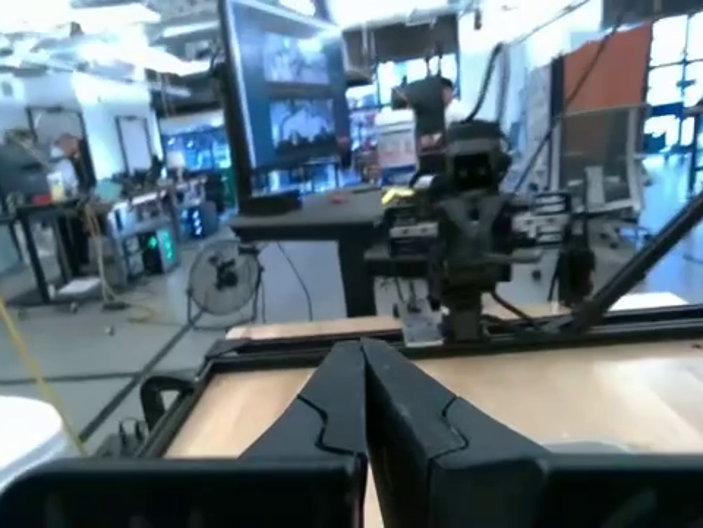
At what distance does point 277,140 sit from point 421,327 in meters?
0.735

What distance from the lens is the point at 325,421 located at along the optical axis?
6.7cm

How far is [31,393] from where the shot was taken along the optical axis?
2.512 meters

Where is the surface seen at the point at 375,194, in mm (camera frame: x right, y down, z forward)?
(62, -187, 1295)

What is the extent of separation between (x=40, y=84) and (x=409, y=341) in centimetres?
534.9

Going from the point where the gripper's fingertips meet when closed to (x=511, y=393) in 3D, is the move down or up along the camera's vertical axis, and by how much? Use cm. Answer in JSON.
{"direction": "down", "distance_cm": 12.8}

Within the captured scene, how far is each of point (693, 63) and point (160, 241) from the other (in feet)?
15.486

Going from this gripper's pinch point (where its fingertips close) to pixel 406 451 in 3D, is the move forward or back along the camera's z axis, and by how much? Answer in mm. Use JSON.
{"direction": "back", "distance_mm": 38}

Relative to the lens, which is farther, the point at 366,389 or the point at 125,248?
the point at 125,248

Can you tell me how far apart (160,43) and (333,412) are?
5512 mm

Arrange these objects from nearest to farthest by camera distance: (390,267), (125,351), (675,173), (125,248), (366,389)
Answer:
(366,389) → (390,267) → (125,351) → (675,173) → (125,248)

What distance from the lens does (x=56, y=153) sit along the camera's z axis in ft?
12.911

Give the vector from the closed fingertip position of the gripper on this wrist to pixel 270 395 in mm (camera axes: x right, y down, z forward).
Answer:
(-106, 149, 496)

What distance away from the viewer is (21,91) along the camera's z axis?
447.5 centimetres

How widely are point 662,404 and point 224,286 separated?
307.1 cm

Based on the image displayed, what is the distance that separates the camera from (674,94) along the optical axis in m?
3.932

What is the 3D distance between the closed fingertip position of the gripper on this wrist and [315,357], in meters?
0.572

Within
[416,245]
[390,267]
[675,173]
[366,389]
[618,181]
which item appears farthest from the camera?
[675,173]

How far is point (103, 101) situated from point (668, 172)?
5101mm

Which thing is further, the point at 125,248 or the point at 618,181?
the point at 125,248

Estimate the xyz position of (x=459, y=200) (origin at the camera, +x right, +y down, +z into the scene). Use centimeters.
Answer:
(10.6, -6.3, 48.5)

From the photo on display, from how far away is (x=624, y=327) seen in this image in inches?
25.89

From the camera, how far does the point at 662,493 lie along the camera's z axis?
1.50 inches

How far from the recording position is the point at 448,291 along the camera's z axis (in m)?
0.659

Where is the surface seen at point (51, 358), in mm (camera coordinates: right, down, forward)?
(-1949, 615, 2912)

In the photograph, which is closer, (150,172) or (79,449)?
(79,449)

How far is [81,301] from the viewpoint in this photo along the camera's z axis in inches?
156.99
